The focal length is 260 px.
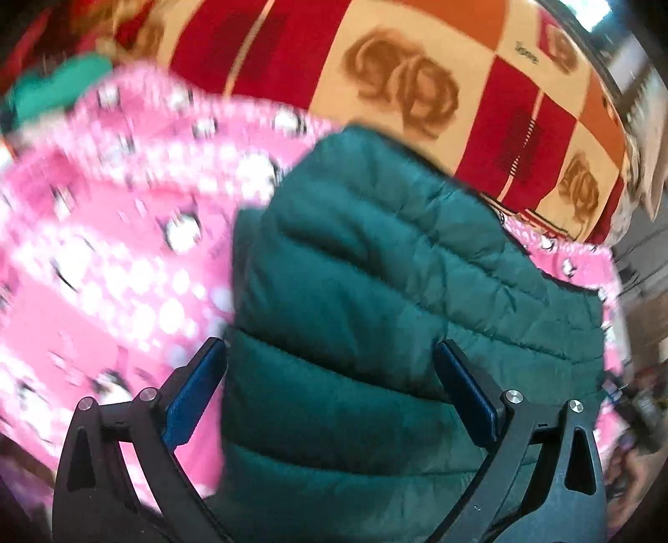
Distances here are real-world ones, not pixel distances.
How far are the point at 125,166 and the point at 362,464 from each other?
33.5 centimetres

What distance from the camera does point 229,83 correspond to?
292 mm

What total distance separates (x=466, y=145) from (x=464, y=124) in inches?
1.42

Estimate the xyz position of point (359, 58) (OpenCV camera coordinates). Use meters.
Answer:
(0.042, -0.320, 0.282)

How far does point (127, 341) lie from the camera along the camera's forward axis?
136 mm

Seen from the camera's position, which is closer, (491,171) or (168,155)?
(168,155)

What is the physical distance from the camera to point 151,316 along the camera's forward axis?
5.81 inches

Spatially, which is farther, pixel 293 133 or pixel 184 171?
pixel 293 133

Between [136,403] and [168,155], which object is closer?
[136,403]

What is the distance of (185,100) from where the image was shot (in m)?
0.269

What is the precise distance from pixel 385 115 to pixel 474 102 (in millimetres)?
166

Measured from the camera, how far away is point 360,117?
33.2 centimetres

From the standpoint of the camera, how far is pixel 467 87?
295mm

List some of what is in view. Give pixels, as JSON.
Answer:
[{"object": "dark green quilted puffer jacket", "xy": [376, 293]}, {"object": "pink penguin-print blanket", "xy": [105, 272]}]

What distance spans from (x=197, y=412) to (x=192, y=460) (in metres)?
0.084

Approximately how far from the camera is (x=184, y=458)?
114 mm

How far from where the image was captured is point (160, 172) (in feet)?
0.674

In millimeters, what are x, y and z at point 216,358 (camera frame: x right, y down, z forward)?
(-51, 37, 102)
